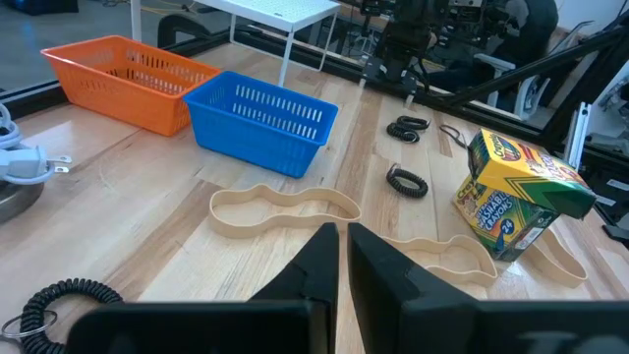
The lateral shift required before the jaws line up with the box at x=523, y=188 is 17.9 cm to the right.
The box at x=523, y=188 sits 29.0 cm from the camera.
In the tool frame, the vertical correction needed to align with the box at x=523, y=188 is 5.1 cm down.
